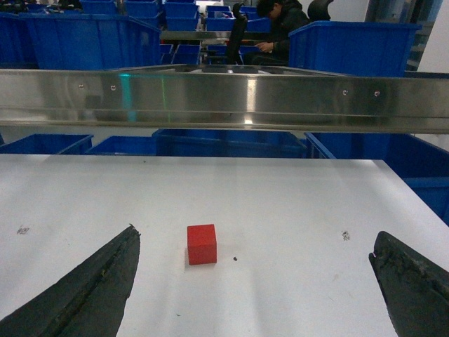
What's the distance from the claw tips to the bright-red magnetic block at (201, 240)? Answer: 25.1 cm
